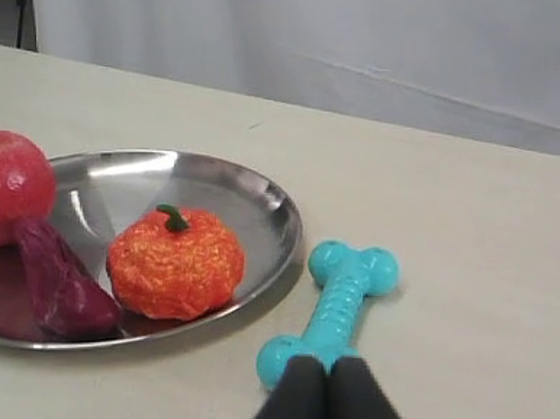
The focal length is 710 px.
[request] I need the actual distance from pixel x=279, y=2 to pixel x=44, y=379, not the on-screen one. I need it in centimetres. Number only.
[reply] 87.9
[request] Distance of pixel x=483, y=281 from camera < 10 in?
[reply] no
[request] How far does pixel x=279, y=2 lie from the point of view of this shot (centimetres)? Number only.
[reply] 115.5
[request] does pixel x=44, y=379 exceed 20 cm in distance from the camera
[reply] yes
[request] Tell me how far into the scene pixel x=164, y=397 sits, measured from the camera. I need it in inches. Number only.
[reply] 15.0
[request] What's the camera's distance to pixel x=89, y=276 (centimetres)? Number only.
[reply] 44.1
